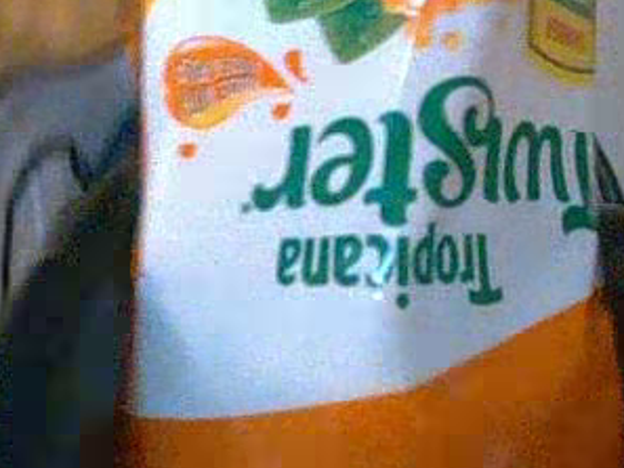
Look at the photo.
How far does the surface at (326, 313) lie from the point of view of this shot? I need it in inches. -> Somewhere near 2.7 inches.
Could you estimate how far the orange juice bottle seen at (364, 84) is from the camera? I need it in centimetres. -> Around 6.7 centimetres.
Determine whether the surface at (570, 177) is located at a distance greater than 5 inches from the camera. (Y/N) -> N
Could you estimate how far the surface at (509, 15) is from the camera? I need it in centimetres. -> The surface at (509, 15) sits about 6.7 centimetres away.
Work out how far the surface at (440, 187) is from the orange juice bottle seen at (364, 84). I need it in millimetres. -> 10 millimetres or so.
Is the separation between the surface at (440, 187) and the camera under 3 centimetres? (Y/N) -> N
